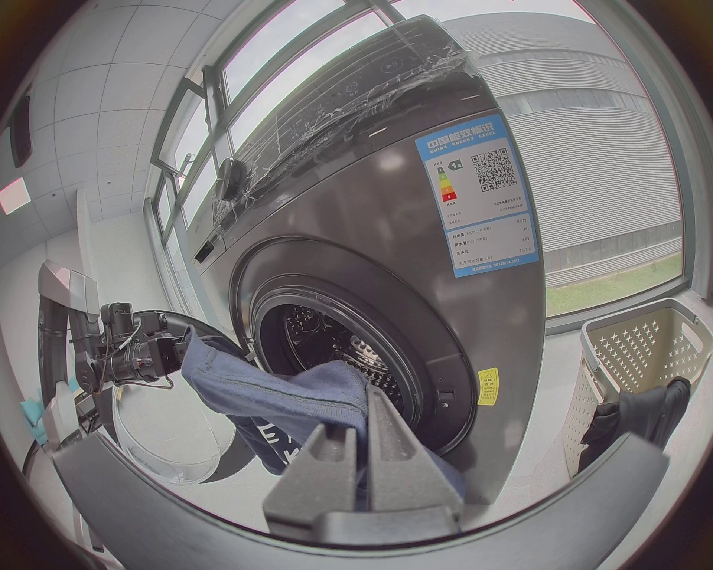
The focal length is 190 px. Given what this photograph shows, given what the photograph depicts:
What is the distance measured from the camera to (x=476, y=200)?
0.385ft

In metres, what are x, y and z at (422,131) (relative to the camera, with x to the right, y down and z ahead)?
(0.049, -0.113, 0.115)

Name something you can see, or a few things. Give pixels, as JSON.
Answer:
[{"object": "shirt", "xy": [283, 393]}, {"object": "drum", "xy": [335, 356]}, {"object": "dark garment", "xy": [646, 413]}]

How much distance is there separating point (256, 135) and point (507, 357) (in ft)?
1.202

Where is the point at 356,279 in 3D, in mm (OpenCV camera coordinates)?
(0, -6, 194)

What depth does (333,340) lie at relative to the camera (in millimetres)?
652

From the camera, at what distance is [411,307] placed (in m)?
0.175

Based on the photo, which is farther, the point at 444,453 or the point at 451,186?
the point at 444,453

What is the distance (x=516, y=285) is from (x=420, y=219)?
3.59 inches

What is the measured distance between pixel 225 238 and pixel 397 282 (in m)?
0.277

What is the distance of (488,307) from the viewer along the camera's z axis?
13.8 centimetres

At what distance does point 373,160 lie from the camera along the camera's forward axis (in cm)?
13.9

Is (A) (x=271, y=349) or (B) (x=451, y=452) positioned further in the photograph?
(A) (x=271, y=349)

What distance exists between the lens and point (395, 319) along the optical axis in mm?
191

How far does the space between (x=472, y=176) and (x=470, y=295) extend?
0.091 m

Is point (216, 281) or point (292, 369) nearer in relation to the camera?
point (216, 281)

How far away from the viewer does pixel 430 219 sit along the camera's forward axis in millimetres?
137

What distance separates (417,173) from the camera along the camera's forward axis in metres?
0.129
